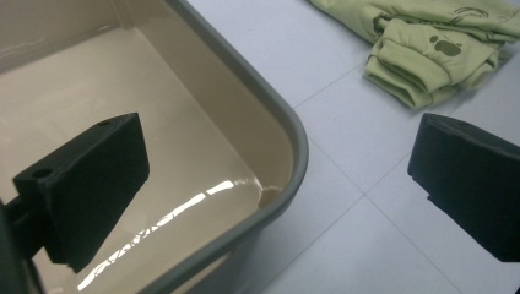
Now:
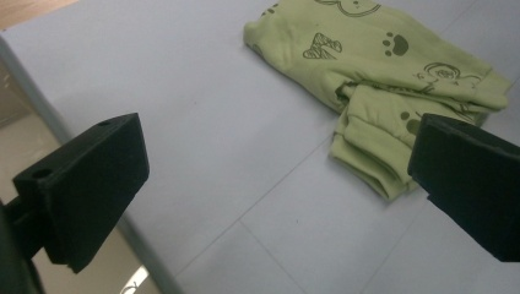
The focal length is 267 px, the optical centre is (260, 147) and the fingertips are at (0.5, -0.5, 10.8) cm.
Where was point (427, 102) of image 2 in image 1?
[455, 32]
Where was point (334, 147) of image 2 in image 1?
[368, 66]
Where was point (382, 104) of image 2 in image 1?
[413, 30]
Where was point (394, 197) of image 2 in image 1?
[419, 107]
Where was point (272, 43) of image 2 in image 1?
out of view
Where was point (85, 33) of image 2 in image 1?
out of view
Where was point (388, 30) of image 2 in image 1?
out of view
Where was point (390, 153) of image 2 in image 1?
[419, 67]
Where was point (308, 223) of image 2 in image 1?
[344, 121]
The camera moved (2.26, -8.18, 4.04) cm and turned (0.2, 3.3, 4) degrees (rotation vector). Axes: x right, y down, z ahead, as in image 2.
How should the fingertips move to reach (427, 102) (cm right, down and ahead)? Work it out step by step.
Match in image 1: (455, 32)
Lens distortion: small
Without the rotation = (455, 32) rotated by (-0.2, -3.3, -4) degrees = (424, 25)
Shift in y = 25 − 102 = -77 px
Pixels from centre = 25 − 147 = -122 px
Depth = (focal length × move down − pixels from centre × move ahead) ÷ shift = (267 × (-8.18) − (-122) × 4.04) ÷ (-77) = (-2184.06 − (-492.88)) ÷ (-77) = -1691.18 ÷ (-77) = 22.0 cm
Right of the camera ≈ 14.0 cm
Down from the camera ≈ -3.7 cm
Offset = (right, down, depth) − fingertips = (14.0, -3.7, 22.0) − (0.5, -0.5, 10.8) = (13.5, -3.2, 11.2) cm
Between the fingers? no
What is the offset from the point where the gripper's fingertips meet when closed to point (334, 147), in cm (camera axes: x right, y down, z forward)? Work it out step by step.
Match in image 1: (368, 66)
Lens distortion: small
Without the rotation = (368, 66) rotated by (-0.2, -3.3, -4) degrees = (345, 62)
Shift in y = 62 − 147 = -85 px
Pixels from centre = 62 − 147 = -85 px
Depth = (focal length × move down − pixels from centre × move ahead) ÷ shift = (267 × (-8.18) − (-85) × 4.04) ÷ (-85) = (-2184.06 − (-343.4)) ÷ (-85) = -1840.66 ÷ (-85) = 21.7 cm
Right of the camera = (x − centre x) × depth ÷ focal length = (334 − 260) × 21.7 ÷ 267 = 6.0 cm
Down from the camera = (y − centre y) × depth ÷ focal length = (147 − 147) × 21.7 ÷ 267 = 0.0 cm
Offset = (right, down, depth) − fingertips = (6.0, 0.0, 21.7) − (0.5, -0.5, 10.8) = (5.5, 0.5, 10.9) cm
Between the fingers? no
